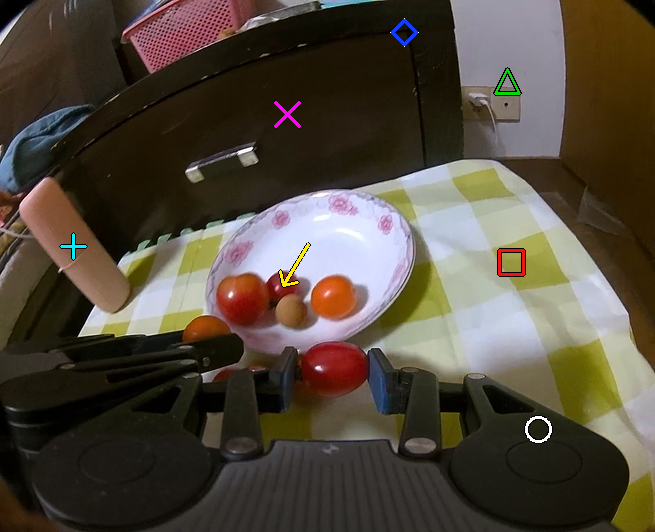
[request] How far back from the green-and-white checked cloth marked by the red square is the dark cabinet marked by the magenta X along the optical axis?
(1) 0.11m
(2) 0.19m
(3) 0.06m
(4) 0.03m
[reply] 3
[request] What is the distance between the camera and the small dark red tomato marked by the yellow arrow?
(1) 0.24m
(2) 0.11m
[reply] 1
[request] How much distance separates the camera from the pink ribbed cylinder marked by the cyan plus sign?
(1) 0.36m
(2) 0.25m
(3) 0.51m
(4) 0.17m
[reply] 2
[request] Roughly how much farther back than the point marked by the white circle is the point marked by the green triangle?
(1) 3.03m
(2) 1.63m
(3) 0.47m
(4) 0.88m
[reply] 3
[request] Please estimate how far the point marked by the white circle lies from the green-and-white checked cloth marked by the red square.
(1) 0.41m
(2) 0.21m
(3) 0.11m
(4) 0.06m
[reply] 2
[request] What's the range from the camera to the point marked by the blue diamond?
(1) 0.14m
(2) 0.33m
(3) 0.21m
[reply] 3
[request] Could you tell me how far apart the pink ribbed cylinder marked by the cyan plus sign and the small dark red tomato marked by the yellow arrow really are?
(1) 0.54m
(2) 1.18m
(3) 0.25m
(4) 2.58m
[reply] 3
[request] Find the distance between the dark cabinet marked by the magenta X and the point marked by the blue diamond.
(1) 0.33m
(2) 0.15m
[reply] 2
